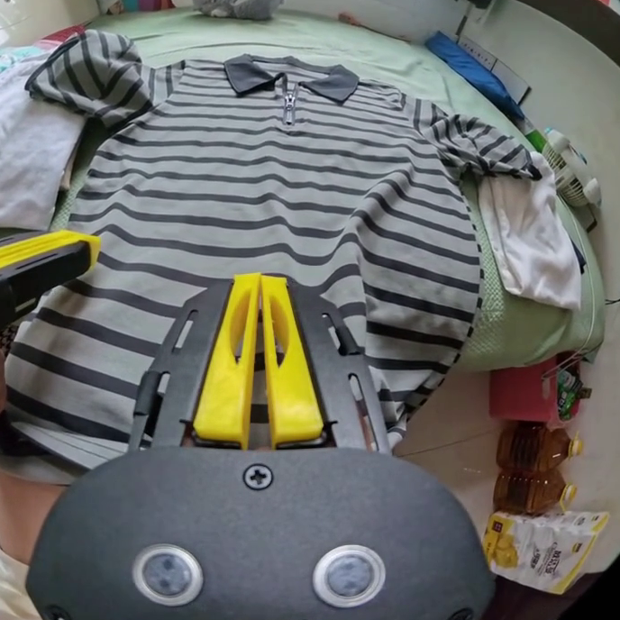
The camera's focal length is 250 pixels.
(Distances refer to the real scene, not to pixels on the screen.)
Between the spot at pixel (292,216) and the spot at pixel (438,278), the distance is seventeen centimetres.
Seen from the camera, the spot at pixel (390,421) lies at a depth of twenty-three centimetres.
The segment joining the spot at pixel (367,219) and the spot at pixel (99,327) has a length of twenty-seven centimetres.
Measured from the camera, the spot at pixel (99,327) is sixteen centimetres away.
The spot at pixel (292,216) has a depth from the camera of twenty-five centimetres.
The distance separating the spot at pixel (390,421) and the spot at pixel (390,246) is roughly seventeen centimetres.
